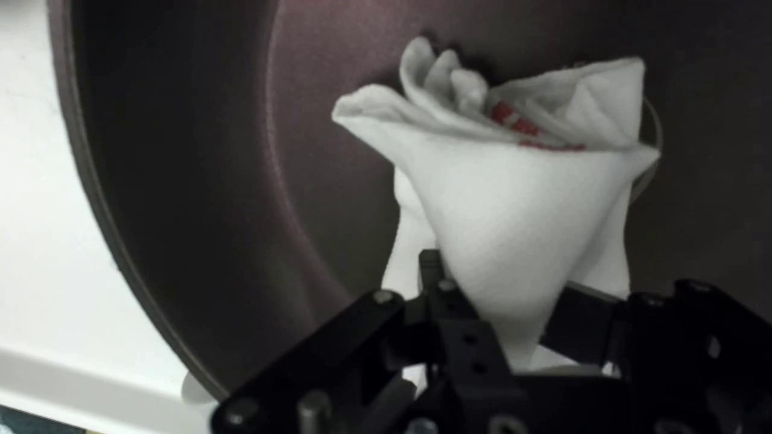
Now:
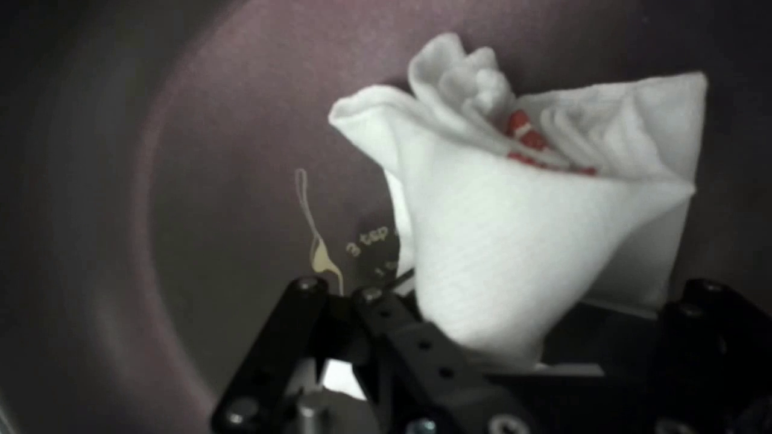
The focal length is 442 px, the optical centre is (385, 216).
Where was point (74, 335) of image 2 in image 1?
[259, 294]
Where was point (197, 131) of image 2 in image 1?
[334, 45]
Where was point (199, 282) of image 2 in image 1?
[363, 210]
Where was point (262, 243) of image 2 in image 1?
hidden
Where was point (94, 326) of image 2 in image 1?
[273, 282]
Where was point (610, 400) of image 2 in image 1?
on the gripper
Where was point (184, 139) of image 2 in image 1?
[322, 60]
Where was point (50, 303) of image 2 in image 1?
[232, 266]
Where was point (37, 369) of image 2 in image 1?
[240, 331]
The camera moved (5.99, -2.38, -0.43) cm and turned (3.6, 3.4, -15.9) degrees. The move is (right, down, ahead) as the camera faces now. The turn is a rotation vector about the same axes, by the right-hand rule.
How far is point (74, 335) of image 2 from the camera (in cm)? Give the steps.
In image 1: (259, 294)
Lens distortion: small
Without the rotation = (259, 294) rotated by (-3.6, -3.4, 15.9) degrees = (208, 282)
Disparity in x = 208 - 74 = 134 px
Pixels from centre = 208 - 385 = -177 px
Depth = (focal length × move right - pixels from centre × move ahead) / disparity = (442 × 5.99 - (-177) × (-0.43)) / 134 = (2647.58 - 76.11) / 134 = 2571.47 / 134 = 19.2 cm
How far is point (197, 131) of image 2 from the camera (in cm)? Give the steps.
In image 1: (334, 45)
Lens distortion: small
Without the rotation = (334, 45) rotated by (-3.6, -3.4, 15.9) degrees = (353, 64)
Disparity in x = 353 - 197 = 156 px
Pixels from centre = 353 - 385 = -32 px
Depth = (focal length × move right - pixels from centre × move ahead) / disparity = (442 × 5.99 - (-32) × (-0.43)) / 156 = (2647.58 - 13.76) / 156 = 2633.82 / 156 = 16.9 cm
